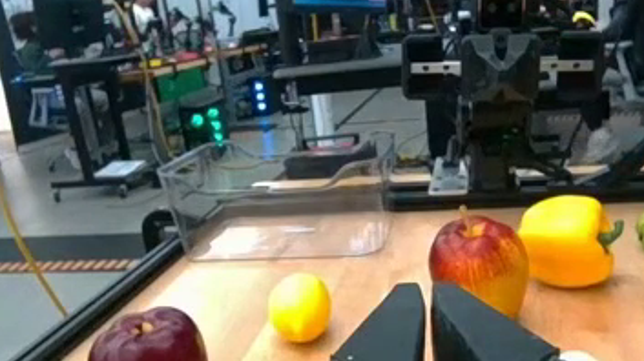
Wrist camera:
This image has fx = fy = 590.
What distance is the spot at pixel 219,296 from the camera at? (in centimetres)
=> 58.6
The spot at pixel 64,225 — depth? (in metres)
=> 3.941
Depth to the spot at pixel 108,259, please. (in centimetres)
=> 324.1
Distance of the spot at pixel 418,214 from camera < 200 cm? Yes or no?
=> yes
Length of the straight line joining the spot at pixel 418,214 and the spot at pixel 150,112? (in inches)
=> 171.7
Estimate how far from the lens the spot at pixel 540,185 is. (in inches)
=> 29.3
